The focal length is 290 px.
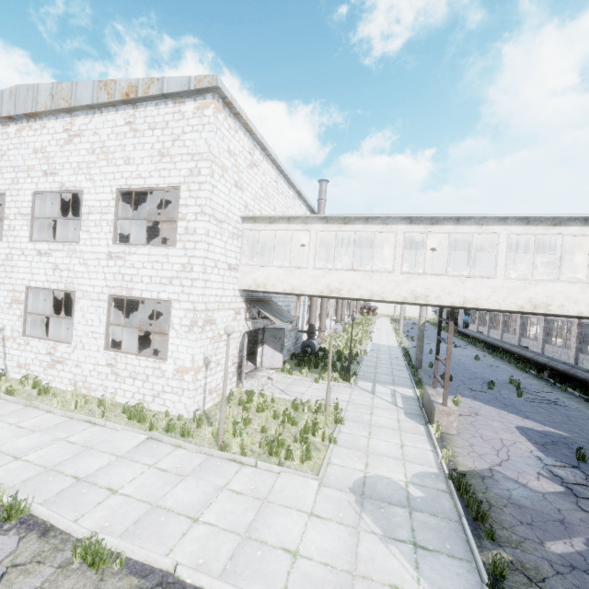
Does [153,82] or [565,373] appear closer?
[153,82]

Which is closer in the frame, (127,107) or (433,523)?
(433,523)

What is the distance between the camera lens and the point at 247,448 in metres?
8.37

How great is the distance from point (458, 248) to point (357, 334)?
79.5 ft

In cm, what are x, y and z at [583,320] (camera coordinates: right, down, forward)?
(1995, 181, 2030)

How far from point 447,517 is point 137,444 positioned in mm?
7828

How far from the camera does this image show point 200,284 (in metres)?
9.92

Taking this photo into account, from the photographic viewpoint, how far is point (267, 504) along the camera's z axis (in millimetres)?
6230

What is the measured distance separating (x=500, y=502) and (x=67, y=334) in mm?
24726

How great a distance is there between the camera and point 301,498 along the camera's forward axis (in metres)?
6.45

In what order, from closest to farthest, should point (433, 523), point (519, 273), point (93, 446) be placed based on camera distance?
point (433, 523) → point (93, 446) → point (519, 273)

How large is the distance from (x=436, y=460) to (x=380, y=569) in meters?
4.47

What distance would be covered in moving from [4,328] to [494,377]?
88.1 feet

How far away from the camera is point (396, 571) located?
4.92m

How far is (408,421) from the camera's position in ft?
36.8

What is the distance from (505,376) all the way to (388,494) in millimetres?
17795

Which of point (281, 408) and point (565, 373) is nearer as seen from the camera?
point (281, 408)

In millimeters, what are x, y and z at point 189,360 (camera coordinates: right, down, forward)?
(-3575, 2233, 9992)

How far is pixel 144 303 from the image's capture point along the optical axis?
72.3 feet

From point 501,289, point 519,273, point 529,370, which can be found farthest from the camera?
point 519,273

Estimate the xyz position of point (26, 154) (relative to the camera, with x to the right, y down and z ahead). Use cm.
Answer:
(-1138, -595, 1249)

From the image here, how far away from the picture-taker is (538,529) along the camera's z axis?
6137 mm

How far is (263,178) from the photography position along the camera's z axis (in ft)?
46.2
